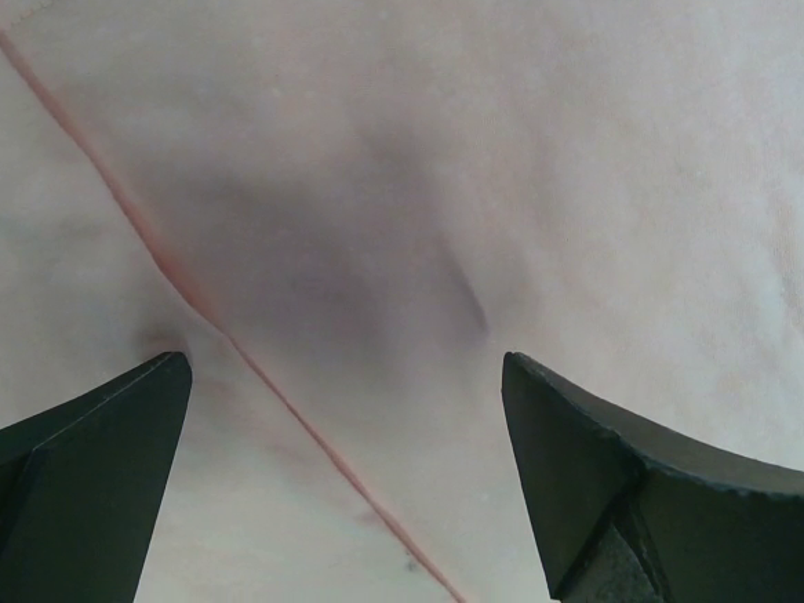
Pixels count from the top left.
The gripper's remaining advance to be level with the cloth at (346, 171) is 3 cm.
